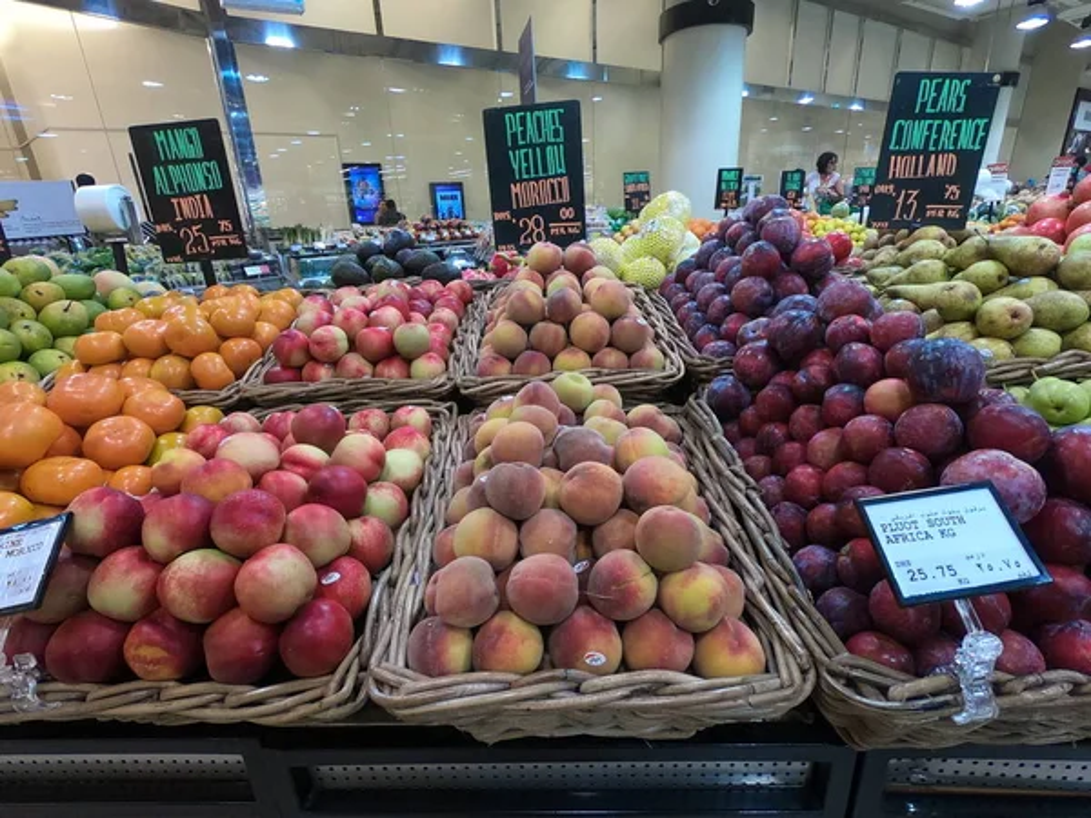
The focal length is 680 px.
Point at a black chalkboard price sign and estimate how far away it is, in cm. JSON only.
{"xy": [933, 148], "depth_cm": 119.1}
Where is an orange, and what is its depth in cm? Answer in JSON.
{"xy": [60, 480], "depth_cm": 68.3}
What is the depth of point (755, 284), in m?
0.88
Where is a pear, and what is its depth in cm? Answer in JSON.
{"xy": [942, 299], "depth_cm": 85.7}
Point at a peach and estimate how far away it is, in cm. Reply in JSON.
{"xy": [88, 649], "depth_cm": 51.8}
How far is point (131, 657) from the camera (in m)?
0.52
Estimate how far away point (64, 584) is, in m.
0.53
